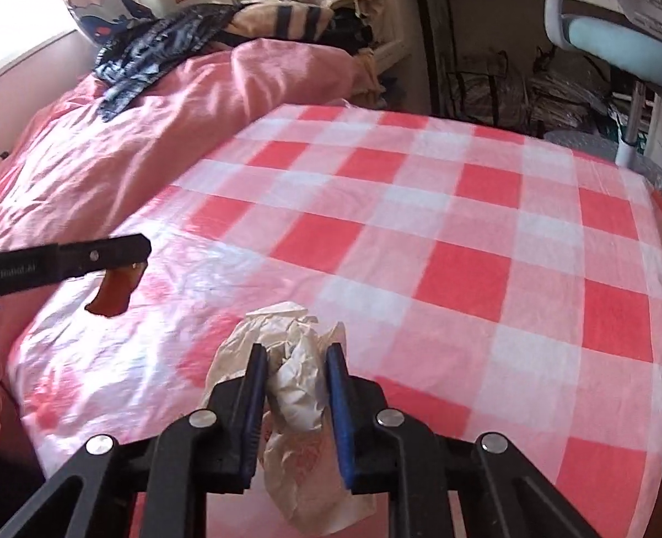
The point at (176,189) or the point at (246,15): which one is farther away from the camera? Use a full sentence.
Between the point at (176,189) and the point at (246,15), the one lying at greater depth is the point at (246,15).
The point at (334,128) or the point at (95,467): which one is farther away from the camera? Use a full sentence.
Between the point at (334,128) and the point at (95,467), the one lying at greater depth is the point at (334,128).
The point at (227,300) or the point at (89,59): which one is farther away from the camera? Use a full sentence.
Between the point at (227,300) and the point at (89,59), the one lying at greater depth is the point at (89,59).
From where this photo was taken, how far away is the point at (46,139)? No need to be exact. Use a full sentence.
The camera sees the point at (46,139) at a depth of 27 inches.
Determine the distance from the point at (46,139) to the point at (227,300). No need to be exact. Use a full sentence.
The straight-line distance between the point at (46,139) and the point at (227,300) is 38 inches.
